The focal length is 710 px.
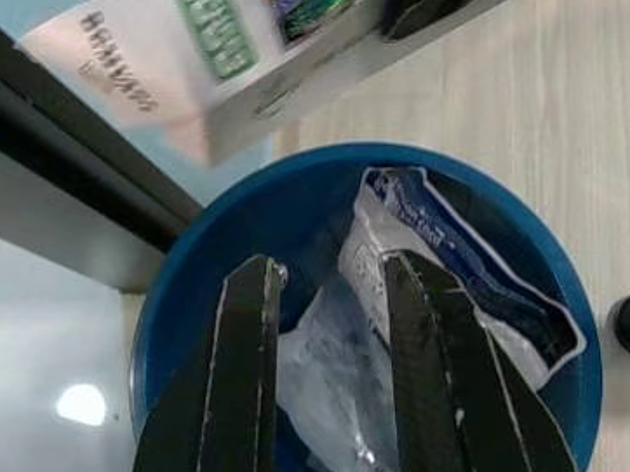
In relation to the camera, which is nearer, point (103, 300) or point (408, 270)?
point (408, 270)

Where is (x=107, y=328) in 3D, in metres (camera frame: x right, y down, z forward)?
(-0.243, 0.107, 0.822)

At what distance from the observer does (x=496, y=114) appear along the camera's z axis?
0.790 meters

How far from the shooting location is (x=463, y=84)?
0.810 m

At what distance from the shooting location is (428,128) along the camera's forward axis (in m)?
0.802

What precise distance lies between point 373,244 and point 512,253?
3.63 inches

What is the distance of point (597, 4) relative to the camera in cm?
80.7

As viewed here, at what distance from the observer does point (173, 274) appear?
490mm

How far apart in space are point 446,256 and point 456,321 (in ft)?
1.275

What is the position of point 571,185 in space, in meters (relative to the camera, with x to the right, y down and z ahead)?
(0.264, -0.053, 0.744)

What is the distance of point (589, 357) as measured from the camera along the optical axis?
421 mm

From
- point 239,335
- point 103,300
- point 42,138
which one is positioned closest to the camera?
point 239,335

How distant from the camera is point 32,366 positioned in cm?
82.5

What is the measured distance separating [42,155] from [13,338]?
1.758ft

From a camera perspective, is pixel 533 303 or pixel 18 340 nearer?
pixel 533 303

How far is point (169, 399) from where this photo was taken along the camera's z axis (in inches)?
3.07

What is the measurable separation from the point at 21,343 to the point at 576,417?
654mm

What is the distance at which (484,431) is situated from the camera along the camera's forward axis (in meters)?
0.073

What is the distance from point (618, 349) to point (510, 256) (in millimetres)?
309

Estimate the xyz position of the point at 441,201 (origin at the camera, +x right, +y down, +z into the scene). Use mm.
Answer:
(80, -23, 458)

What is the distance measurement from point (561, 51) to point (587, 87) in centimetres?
5.5

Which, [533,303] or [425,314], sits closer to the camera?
[425,314]

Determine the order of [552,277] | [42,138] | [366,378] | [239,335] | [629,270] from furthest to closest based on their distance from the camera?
[629,270], [366,378], [552,277], [42,138], [239,335]
